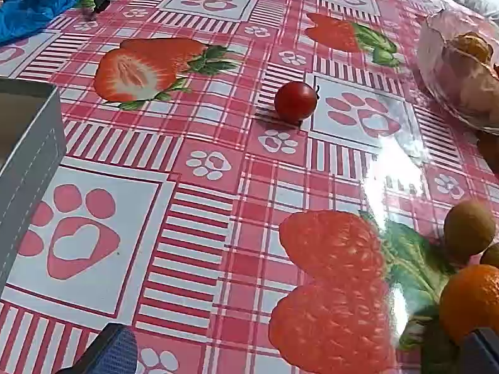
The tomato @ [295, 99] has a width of two centimetres.
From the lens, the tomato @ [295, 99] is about nineteen centimetres away.
